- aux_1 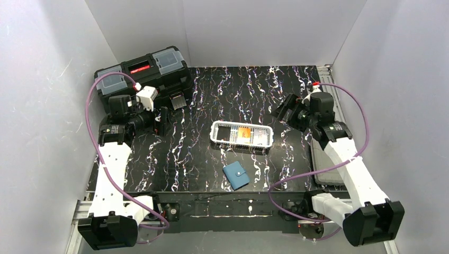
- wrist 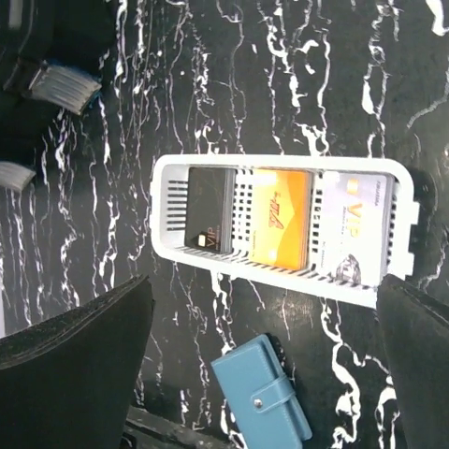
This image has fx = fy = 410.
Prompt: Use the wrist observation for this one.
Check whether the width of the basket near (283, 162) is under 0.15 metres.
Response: Yes

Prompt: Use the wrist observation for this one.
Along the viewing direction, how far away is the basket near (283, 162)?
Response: About 0.333 metres

